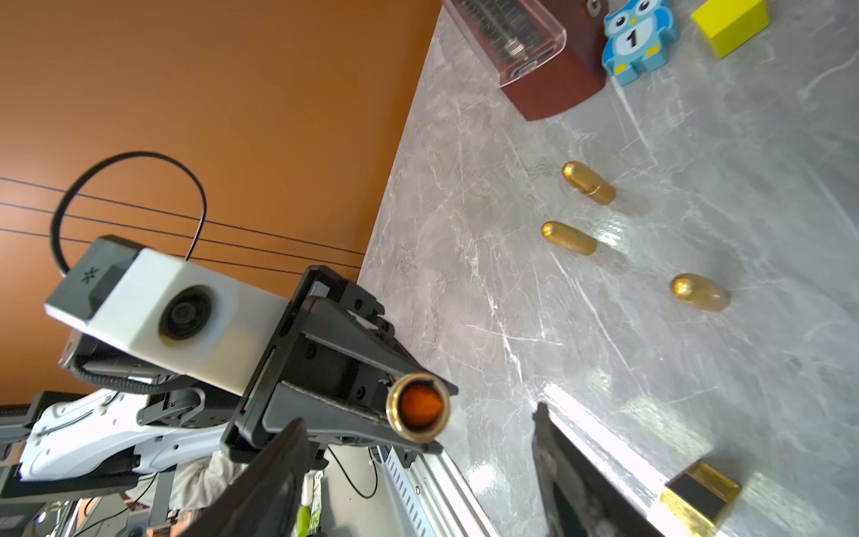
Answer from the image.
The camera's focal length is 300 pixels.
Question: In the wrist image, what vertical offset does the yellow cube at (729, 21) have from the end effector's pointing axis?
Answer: A correction of 136 mm up.

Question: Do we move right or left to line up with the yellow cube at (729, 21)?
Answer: Right, no doubt.

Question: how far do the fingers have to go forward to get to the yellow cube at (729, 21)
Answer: 203 mm ahead.

